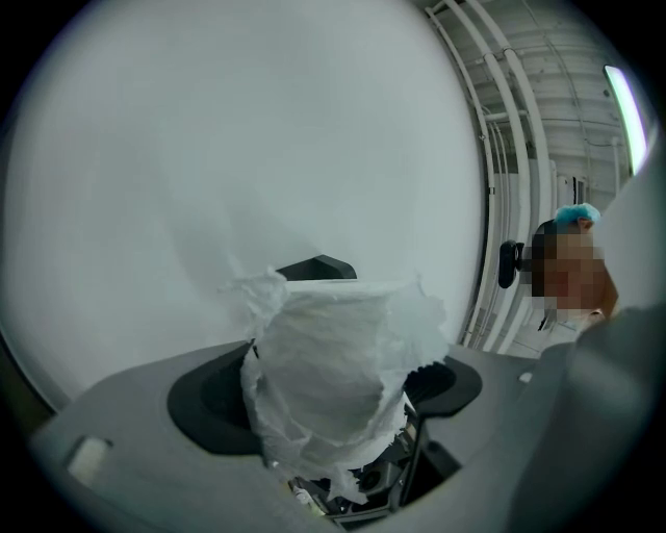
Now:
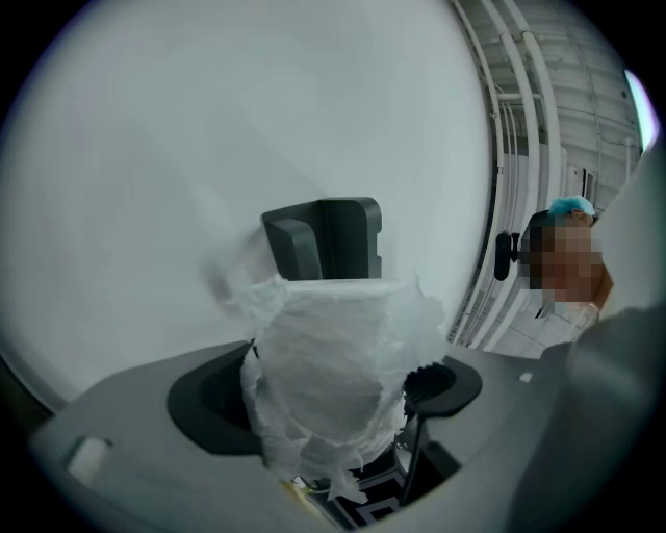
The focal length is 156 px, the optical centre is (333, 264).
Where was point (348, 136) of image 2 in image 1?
[336, 202]
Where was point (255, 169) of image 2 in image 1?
[264, 240]
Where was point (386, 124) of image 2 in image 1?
[370, 182]
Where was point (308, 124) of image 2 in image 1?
[303, 198]
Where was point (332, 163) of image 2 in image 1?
[324, 227]
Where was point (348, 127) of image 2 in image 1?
[336, 194]
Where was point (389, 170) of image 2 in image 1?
[374, 222]
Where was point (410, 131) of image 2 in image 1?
[393, 182]
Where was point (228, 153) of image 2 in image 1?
[243, 229]
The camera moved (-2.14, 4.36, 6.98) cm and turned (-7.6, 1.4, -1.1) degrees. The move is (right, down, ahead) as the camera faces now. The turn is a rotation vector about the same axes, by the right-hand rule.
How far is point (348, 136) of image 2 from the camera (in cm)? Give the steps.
Same point in image 1: (336, 202)
Lens distortion: too large to triangulate
Depth by eye: about 21.1 cm
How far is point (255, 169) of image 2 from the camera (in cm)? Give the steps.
Same point in image 1: (264, 240)
Lens distortion: too large to triangulate
Depth by eye: about 16.5 cm
